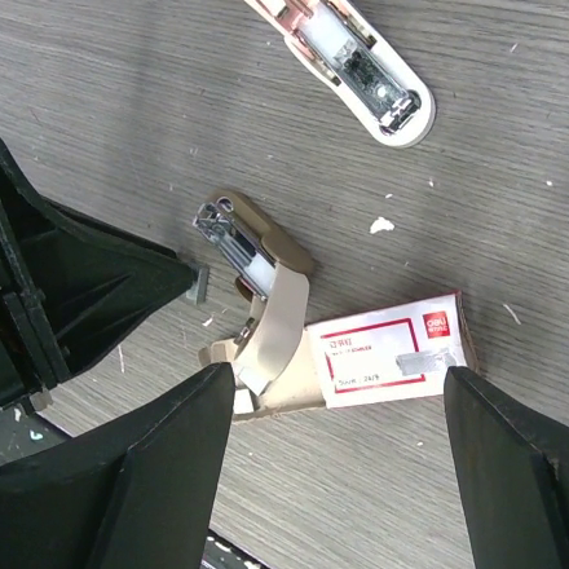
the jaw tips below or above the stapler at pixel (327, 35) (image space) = below
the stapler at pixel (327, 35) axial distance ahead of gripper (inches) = 4.9
